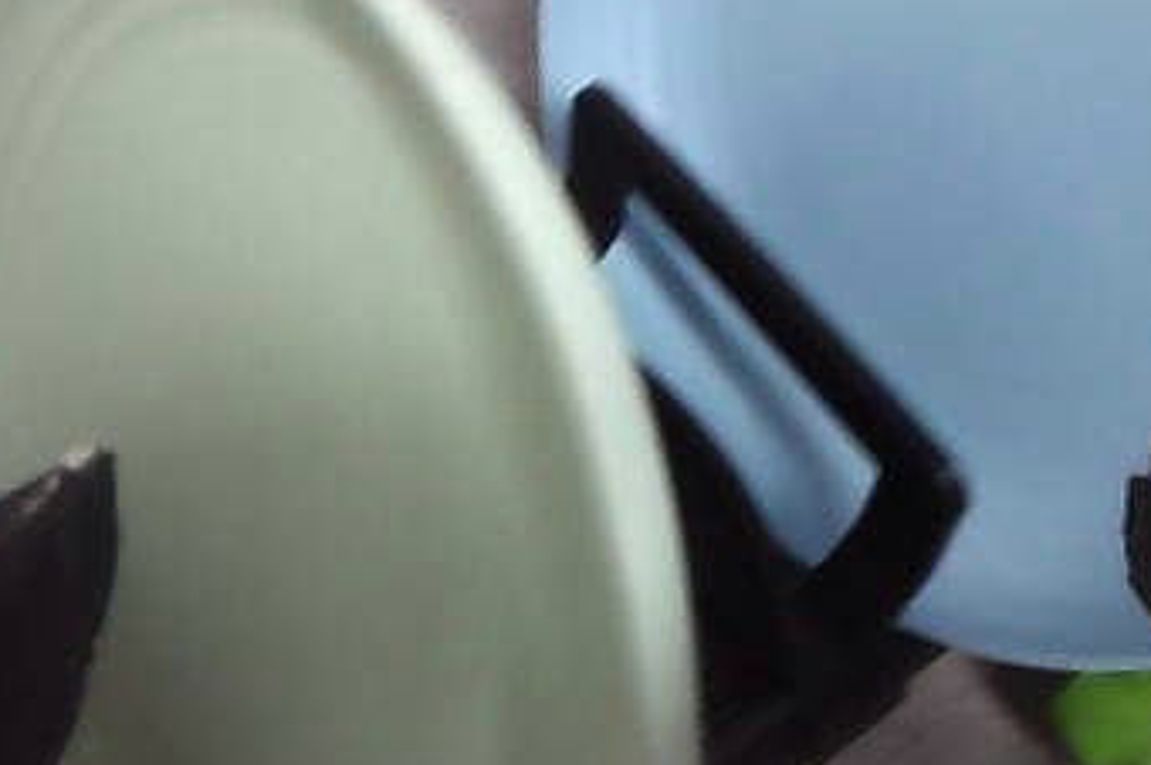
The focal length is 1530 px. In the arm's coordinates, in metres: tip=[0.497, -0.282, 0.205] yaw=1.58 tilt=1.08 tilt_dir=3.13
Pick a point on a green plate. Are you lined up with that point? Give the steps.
Green plate: pixel (231, 418)
Going straight down, the gripper lands at: (624, 681)
Error right in the picture ≈ -0.056 m
Error up in the picture ≈ 0.054 m
Picture right, in the arm's axes = (cos(yaw), sin(yaw)) = (cos(1.58), sin(1.58)) = (-0.009, 1.000)
Picture up, in the arm's axes = (-sin(yaw), cos(yaw)) = (-1.000, -0.009)
Move = error right * picture right + error up * picture up = -0.056 * (-0.009, 1.000) + 0.054 * (-1.000, -0.009) = (-0.053, -0.056) m
Target = tip + move = (0.497, -0.282) + (-0.053, -0.056) = (0.444, -0.338) m
Length of the move = sqrt((-0.053)^2 + (-0.056)^2) = 0.077 m
Lined up (within 0.02 m)? 0.077 >= 0.02, so no
